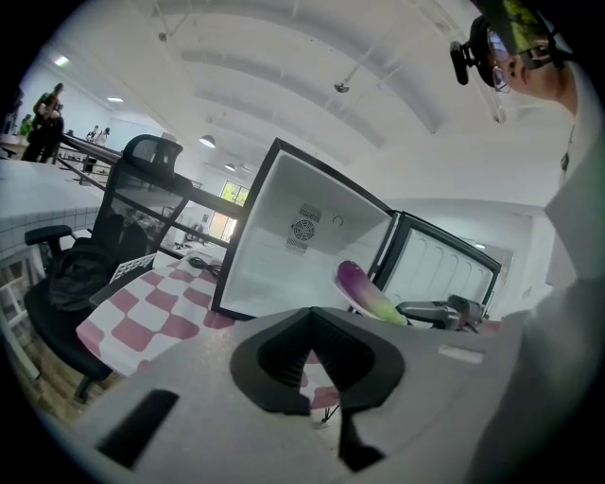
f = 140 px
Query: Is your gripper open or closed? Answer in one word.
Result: Open
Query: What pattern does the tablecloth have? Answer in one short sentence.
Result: It has a pink and white checkered pattern.
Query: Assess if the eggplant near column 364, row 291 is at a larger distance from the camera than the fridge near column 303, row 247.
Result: No
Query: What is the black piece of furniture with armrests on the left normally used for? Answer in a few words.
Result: Sitting on
